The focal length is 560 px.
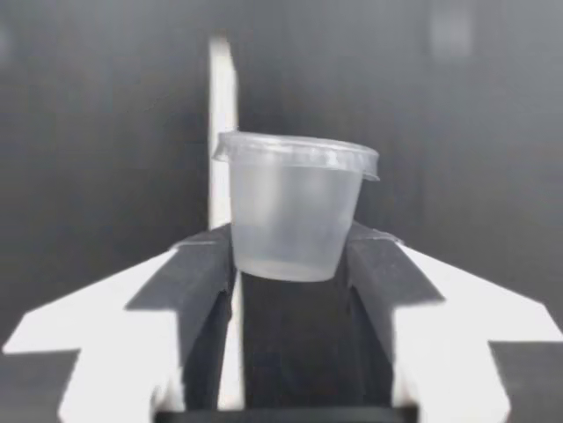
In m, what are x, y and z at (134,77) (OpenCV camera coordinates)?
(-0.070, -0.055, 0.237)

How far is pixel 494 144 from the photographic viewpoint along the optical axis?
23.1 centimetres

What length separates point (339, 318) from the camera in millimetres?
210

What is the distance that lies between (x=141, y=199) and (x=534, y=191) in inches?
6.18

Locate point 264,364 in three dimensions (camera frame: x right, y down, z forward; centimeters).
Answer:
(-1.3, 5.7, 20.4)

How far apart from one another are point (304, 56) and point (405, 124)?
0.052 metres

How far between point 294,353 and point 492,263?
8.3 centimetres

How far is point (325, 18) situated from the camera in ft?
0.807

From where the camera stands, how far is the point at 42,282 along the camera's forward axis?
8.32 inches

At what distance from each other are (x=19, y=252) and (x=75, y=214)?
2.5 cm

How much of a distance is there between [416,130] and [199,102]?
0.091 metres

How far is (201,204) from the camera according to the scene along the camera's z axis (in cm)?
22.2

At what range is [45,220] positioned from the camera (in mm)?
219

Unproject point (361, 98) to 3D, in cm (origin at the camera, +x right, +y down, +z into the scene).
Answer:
(2.6, -4.6, 23.6)

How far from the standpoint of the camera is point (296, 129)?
0.231m

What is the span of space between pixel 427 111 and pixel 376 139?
0.026 metres

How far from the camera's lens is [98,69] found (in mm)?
237

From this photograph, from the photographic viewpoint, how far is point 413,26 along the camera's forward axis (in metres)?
0.246
